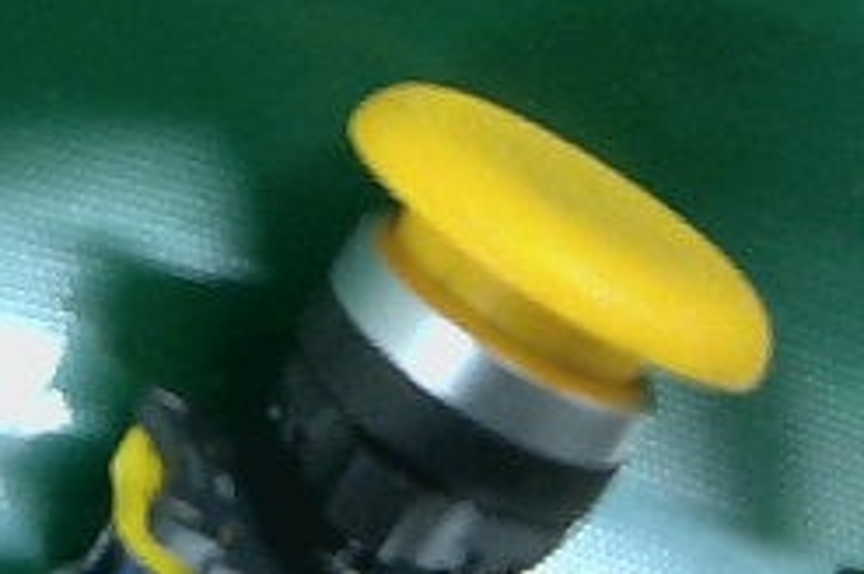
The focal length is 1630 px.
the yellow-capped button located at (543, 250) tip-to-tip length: 3.8cm
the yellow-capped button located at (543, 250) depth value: 12.7cm
